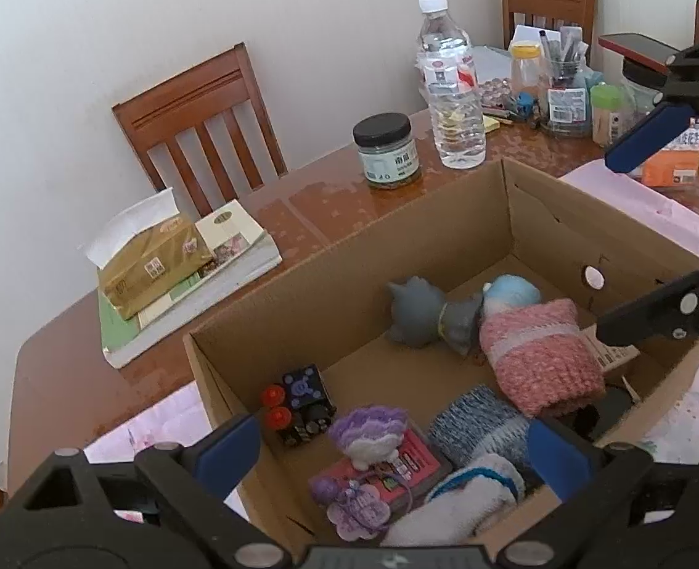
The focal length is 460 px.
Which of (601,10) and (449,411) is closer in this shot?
(449,411)

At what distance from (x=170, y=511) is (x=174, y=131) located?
120.0cm

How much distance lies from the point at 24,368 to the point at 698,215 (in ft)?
2.857

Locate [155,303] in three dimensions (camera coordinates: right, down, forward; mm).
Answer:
(-221, 19, 490)

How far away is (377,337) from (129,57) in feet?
3.522

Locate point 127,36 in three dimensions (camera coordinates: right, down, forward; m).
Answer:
(-0.587, -0.643, 0.964)

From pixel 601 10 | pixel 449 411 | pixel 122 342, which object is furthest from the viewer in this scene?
pixel 601 10

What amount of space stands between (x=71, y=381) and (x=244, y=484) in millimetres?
395

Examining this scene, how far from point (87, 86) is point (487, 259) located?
3.667 ft

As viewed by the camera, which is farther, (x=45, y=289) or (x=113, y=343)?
(x=45, y=289)

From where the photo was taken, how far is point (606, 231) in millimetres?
287

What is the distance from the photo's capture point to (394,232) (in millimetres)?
340

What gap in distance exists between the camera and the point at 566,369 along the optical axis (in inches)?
9.89

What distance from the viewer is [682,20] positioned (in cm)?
78.4

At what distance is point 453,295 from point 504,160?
12.5 centimetres

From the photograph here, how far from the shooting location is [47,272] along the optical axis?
1154mm

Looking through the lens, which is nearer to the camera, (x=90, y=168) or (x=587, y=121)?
(x=587, y=121)

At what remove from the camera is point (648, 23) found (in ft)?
2.902

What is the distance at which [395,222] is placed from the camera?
33.7 cm

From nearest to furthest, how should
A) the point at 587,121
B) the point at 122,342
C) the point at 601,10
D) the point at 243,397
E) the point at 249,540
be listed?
the point at 249,540 < the point at 243,397 < the point at 122,342 < the point at 587,121 < the point at 601,10

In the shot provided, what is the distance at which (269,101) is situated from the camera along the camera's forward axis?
1238mm

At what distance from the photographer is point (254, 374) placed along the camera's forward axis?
344 mm

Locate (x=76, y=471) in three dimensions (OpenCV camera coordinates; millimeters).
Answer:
(-58, 37, 78)
